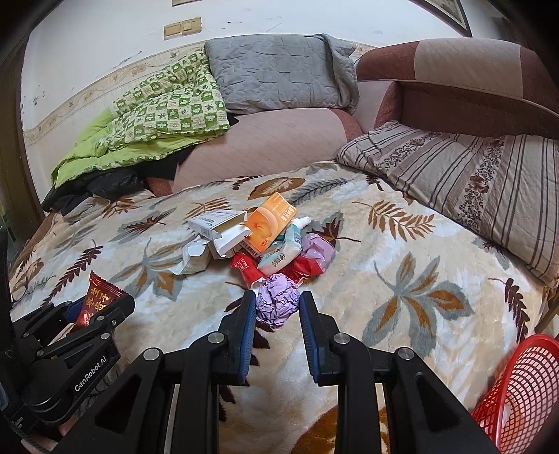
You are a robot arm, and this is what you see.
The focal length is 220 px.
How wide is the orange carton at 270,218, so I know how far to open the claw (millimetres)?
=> 45 millimetres.
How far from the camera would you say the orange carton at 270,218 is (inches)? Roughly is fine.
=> 12 inches.
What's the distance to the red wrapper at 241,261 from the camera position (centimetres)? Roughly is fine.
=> 26 centimetres.
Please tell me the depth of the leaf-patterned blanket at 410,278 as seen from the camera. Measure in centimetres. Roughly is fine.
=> 23 centimetres.
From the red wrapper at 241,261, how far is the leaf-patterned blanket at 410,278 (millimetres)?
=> 215 millimetres.
